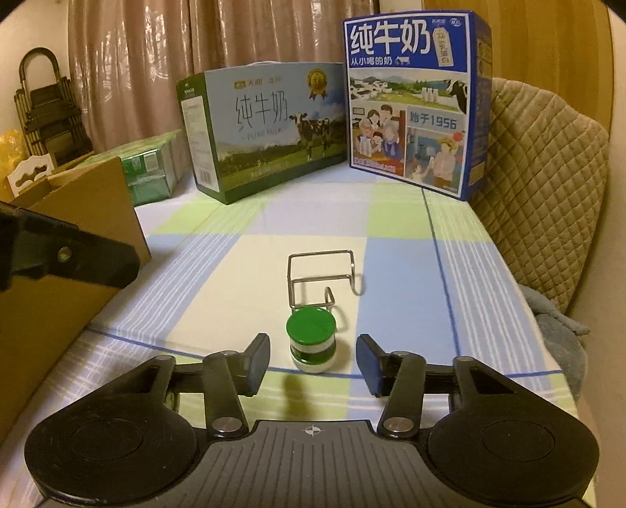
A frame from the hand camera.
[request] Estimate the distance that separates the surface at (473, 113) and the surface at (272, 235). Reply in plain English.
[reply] The real-world distance between the surface at (473, 113) and the surface at (272, 235) is approximately 12.1 inches.
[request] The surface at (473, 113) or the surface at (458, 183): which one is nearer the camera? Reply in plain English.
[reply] From the camera's viewpoint, the closer of the surface at (473, 113) and the surface at (458, 183) is the surface at (473, 113).
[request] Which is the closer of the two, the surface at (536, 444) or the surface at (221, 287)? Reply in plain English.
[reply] When the surface at (536, 444) and the surface at (221, 287) are compared by distance to the camera, the closer is the surface at (536, 444).
